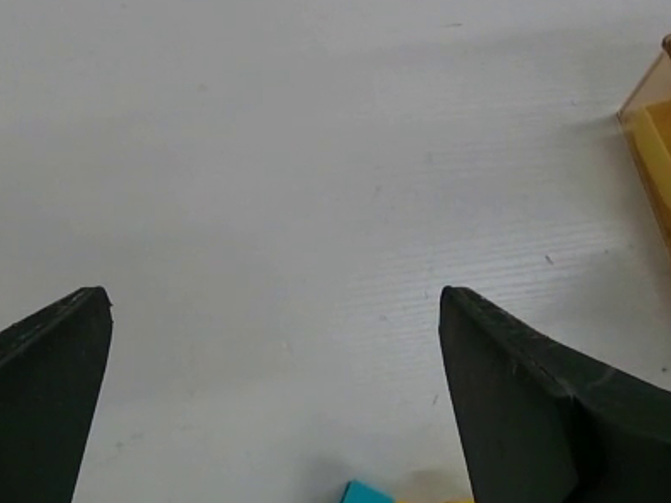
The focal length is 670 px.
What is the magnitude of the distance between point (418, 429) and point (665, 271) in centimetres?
14.8

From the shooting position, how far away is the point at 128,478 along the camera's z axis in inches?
11.94

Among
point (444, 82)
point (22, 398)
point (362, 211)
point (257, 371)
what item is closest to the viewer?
point (22, 398)

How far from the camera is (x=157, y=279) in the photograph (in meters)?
0.334

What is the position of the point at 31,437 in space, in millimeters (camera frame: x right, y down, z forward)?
(-49, 30, 105)

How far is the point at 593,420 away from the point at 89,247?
0.306 metres

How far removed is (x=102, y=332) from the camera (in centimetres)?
14.5

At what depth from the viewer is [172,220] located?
1.130 ft

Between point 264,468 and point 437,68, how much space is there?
233 millimetres

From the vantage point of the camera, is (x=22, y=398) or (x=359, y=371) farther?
(x=359, y=371)

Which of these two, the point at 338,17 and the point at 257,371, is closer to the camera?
the point at 257,371

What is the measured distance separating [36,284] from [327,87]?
0.188m

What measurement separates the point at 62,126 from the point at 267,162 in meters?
0.119

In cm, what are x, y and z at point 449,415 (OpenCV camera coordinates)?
(5.3, 7.6, 31.6)

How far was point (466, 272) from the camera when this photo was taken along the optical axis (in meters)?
0.339

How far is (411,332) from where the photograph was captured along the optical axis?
12.93 inches

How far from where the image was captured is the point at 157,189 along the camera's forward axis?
350mm

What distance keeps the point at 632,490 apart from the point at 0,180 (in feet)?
1.177

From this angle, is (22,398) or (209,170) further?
(209,170)

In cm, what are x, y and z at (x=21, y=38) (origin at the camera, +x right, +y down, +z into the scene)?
(-18.7, -12.7, 38.0)

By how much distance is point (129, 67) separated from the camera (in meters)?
0.374

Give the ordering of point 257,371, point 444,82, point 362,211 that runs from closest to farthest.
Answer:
point 257,371
point 362,211
point 444,82

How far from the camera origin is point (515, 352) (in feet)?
0.338
